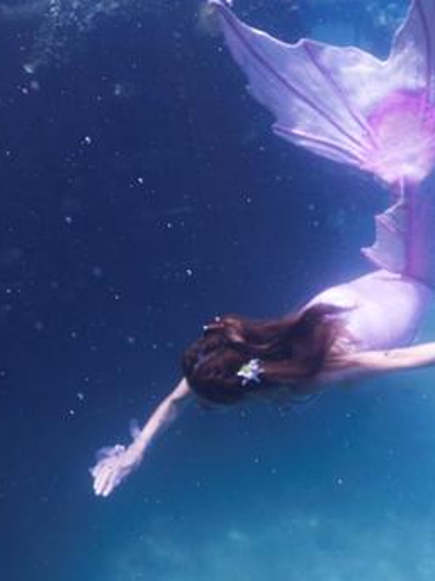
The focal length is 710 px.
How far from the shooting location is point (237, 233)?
11.5m

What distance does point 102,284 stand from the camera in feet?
35.5

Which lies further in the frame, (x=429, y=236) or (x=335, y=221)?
(x=335, y=221)

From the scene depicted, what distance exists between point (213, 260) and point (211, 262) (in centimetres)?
4

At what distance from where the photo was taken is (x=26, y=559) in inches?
437

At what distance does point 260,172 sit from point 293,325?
329 inches

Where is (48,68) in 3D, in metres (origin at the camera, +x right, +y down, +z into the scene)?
(-2.25, -2.99, 9.67)

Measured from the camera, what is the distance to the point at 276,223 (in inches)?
459

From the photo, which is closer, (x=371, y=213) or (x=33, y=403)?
(x=33, y=403)

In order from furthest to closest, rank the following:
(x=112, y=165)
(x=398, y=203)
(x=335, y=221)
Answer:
(x=335, y=221) > (x=112, y=165) > (x=398, y=203)

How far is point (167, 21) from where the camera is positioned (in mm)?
9913

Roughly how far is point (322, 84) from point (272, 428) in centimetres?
940

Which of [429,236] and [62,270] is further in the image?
[62,270]

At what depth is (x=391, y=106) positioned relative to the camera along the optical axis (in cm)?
412

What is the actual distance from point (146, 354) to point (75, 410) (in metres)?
1.42

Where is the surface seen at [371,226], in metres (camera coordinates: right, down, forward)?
(3.58, -1.49, 16.16)

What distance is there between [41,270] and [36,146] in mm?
1764

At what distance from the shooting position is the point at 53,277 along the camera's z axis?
1056 centimetres

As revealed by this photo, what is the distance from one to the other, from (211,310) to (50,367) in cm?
263

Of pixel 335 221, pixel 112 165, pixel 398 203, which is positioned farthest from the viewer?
pixel 335 221

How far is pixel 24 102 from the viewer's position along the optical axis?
986 cm

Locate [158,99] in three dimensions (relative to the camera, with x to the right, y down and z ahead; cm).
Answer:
(-83, -278, 1030)

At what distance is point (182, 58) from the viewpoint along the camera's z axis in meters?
10.2
